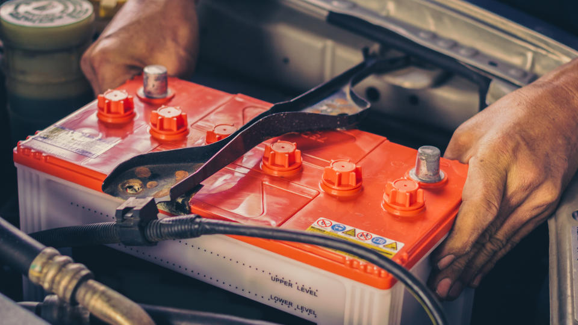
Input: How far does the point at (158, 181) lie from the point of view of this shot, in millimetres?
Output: 659 millimetres
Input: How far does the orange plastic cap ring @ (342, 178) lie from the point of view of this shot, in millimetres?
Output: 649 millimetres
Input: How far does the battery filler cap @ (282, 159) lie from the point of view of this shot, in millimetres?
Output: 667 millimetres
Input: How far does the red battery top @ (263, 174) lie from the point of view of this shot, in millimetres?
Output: 669 millimetres
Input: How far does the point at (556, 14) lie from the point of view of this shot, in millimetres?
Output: 821 millimetres
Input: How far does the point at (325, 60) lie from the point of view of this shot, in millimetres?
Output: 910 millimetres
